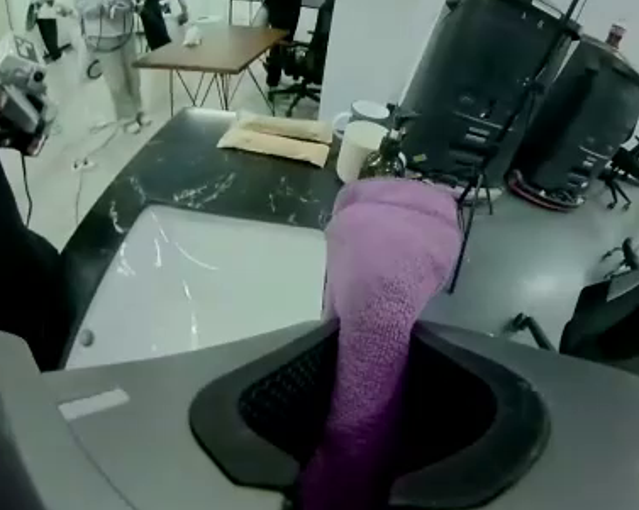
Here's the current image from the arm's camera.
The camera sees the spot at pixel (182, 48) at a depth of 1087 mm.
The spot at pixel (219, 134) is at a depth of 477 mm.
In this image, the depth of the spot at pixel (573, 190) is roughly 1129 mm.
The distance between the lens and the spot at pixel (350, 14) is 543 mm.
Looking through the camera, the cloth located at (378, 293) is about 105 mm away.
